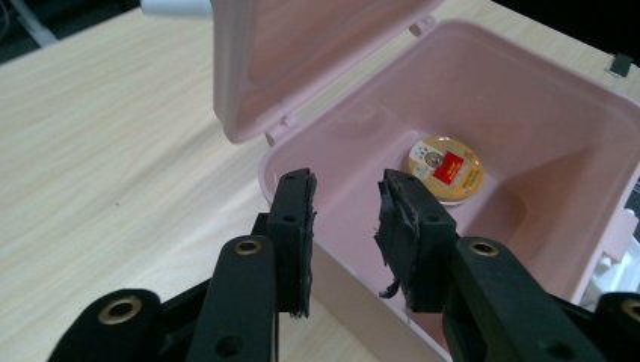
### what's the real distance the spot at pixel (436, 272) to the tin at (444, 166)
approx. 24.3 cm

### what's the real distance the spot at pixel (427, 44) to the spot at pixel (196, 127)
approx. 24.0 cm

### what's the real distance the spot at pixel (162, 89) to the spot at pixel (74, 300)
approx. 23.4 cm

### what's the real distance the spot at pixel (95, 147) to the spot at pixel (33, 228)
approx. 9.2 cm

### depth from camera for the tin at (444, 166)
approx. 30.2 cm

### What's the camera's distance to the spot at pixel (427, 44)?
approx. 25.2 cm

